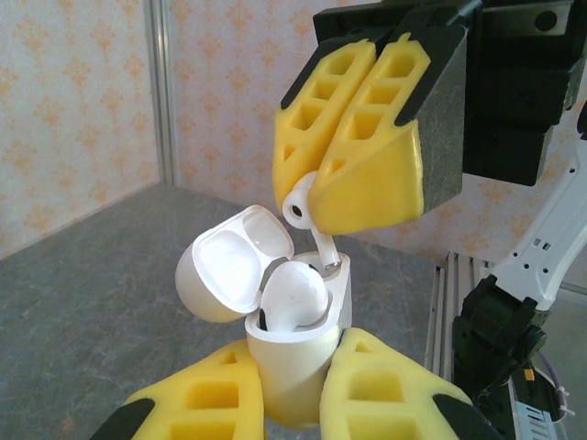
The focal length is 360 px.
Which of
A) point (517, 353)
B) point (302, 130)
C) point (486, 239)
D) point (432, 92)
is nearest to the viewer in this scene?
point (432, 92)

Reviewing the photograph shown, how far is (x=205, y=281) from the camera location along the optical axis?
0.243ft

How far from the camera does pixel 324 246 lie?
11.3 cm

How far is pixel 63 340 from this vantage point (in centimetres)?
48.4

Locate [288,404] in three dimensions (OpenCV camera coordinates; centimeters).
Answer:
(0.0, 3.9, 7.6)

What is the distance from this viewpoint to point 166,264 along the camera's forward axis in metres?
0.648

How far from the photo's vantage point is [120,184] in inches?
33.33

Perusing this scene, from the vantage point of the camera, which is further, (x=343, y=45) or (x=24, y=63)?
(x=24, y=63)

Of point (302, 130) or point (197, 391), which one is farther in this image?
point (302, 130)

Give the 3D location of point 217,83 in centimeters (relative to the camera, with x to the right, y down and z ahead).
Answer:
(-16.2, -31.1, 81.6)

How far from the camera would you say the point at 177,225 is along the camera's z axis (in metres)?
0.765

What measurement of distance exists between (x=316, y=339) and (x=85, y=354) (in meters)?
0.504

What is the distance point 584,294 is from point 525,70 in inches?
29.77

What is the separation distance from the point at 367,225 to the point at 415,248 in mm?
741

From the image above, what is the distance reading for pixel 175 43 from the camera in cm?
81.2

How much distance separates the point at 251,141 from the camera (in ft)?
2.781

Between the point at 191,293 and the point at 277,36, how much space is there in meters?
0.752

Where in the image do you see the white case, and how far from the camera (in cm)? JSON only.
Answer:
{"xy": [292, 368], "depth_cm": 7.3}
